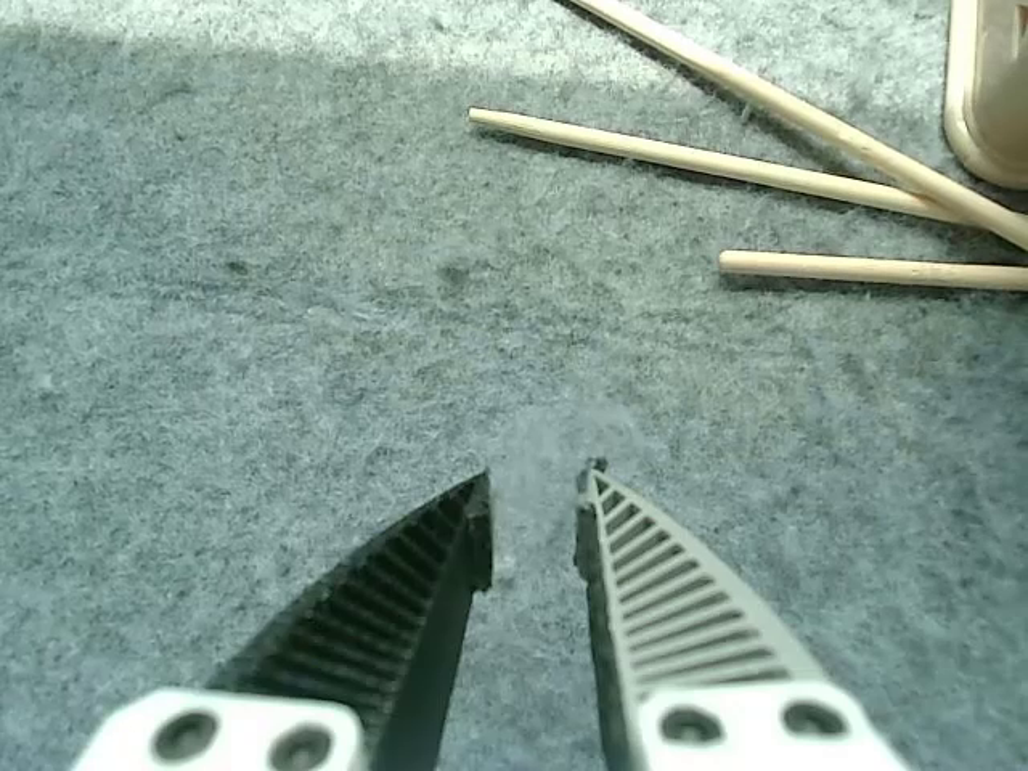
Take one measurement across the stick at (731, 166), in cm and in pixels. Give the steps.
Physical size ≈ 12.4 cm
Endpoints: (470, 115), (944, 209)
Apparent size = √((944 − 470)² + (209 − 115)²) = 483 px
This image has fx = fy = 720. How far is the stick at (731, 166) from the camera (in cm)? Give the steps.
Distance = focal length × physical size ÷ apparent size = 720 × 12.4 ÷ 483 = 18.5 cm
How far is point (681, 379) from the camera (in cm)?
17.9
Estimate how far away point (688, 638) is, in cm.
9.0
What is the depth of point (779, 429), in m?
0.172
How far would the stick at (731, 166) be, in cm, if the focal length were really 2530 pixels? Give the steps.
Distance = focal length × physical size ÷ apparent size = 2530 × 12.4 ÷ 483 = 65.0 cm
